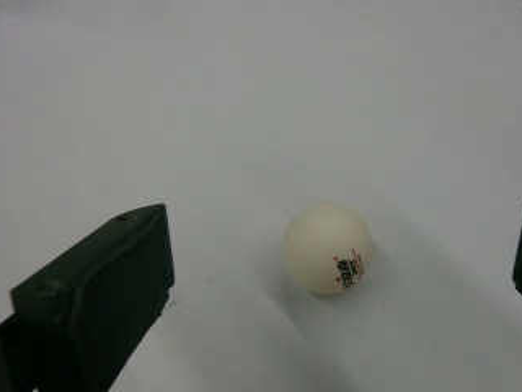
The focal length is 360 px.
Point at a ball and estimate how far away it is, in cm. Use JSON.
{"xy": [327, 249], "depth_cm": 13.9}
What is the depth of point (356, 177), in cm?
20.1
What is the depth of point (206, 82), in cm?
22.9
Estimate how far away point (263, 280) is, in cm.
16.6
